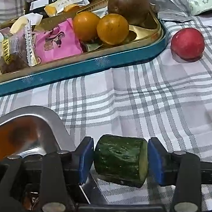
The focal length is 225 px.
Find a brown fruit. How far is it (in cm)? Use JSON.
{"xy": [129, 5], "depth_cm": 29.1}
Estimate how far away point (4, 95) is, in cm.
28.0
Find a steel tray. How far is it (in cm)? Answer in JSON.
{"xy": [46, 124], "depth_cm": 18.9}
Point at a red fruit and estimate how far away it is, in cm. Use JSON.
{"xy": [187, 44], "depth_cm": 25.4}
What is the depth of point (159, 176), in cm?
10.1
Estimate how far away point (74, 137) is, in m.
0.208
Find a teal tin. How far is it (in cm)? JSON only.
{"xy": [71, 71], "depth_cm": 27.1}
